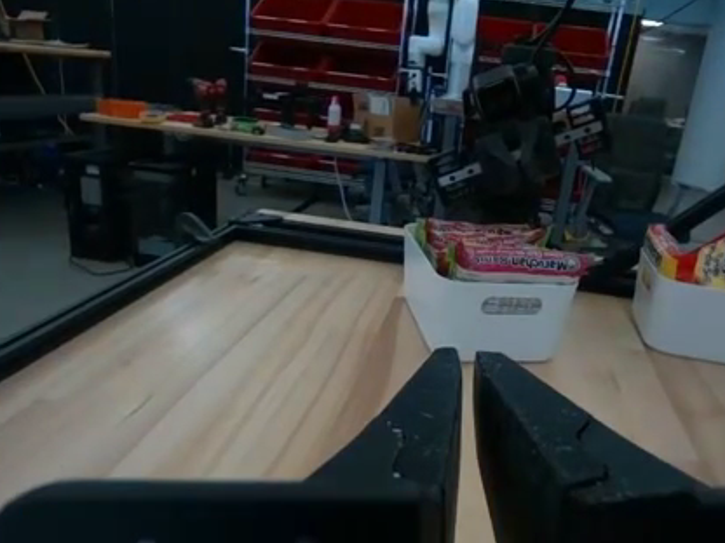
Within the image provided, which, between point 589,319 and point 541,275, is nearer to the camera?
point 541,275

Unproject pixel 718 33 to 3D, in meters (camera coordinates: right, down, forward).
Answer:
(2.752, -1.845, 4.075)

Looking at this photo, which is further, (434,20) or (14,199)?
(14,199)

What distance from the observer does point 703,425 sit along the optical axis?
1.453 feet

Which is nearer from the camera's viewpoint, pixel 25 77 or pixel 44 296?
pixel 44 296

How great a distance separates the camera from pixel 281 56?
14.365 ft

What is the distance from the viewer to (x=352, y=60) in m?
4.258

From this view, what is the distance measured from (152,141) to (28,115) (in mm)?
940

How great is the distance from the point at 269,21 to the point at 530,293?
4.317m

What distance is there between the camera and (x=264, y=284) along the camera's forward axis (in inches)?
26.36

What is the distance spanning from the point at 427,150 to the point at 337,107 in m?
0.671

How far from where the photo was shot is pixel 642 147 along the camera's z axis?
133.80 inches

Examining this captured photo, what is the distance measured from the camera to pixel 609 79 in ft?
13.298

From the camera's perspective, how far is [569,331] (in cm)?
60.6

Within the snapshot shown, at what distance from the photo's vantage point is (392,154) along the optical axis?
2835 mm

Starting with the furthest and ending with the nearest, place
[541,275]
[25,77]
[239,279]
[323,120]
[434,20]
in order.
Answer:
[25,77]
[323,120]
[434,20]
[239,279]
[541,275]

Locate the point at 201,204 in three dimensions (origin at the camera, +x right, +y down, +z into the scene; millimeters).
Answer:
(-879, -371, 3240)

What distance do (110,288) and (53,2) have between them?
460.5 centimetres

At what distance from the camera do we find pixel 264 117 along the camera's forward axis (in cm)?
339.6

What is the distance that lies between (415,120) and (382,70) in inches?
56.61

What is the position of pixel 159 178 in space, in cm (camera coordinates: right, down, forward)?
(-101.0, -46.9, 296.9)

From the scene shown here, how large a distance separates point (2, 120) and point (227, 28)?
1633 millimetres

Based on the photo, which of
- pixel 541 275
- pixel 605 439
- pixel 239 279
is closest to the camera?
pixel 605 439
